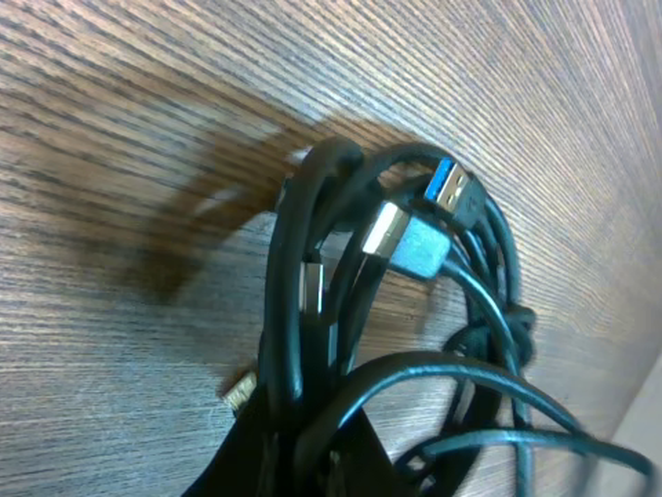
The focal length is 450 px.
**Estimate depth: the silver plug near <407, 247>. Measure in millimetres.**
110 mm

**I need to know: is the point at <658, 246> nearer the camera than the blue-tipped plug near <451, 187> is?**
Nope

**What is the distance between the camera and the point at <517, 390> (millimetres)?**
133 mm

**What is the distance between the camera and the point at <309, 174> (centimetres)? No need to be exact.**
10 cm

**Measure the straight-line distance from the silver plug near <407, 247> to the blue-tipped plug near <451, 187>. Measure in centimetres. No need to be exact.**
3 cm

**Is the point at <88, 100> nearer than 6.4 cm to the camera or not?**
Nope

